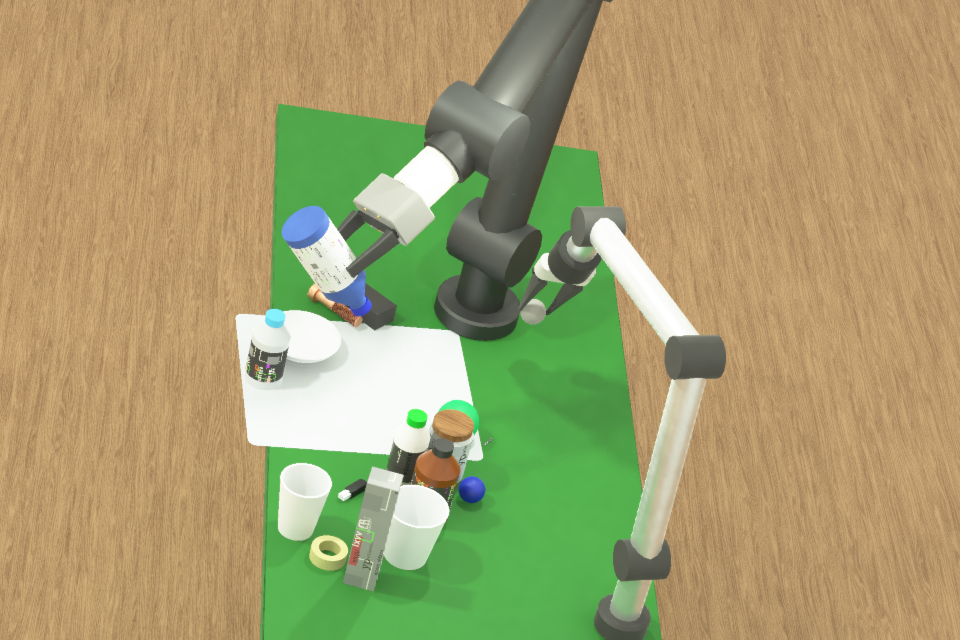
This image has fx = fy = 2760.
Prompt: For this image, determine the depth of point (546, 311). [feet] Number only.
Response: 14.0

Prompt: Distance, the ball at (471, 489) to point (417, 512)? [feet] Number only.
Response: 0.4

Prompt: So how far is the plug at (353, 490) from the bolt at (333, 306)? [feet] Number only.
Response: 1.4

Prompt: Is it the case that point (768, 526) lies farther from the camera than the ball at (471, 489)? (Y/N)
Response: Y.

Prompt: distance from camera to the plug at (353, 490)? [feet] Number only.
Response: 13.3

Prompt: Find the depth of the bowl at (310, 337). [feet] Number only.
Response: 14.2

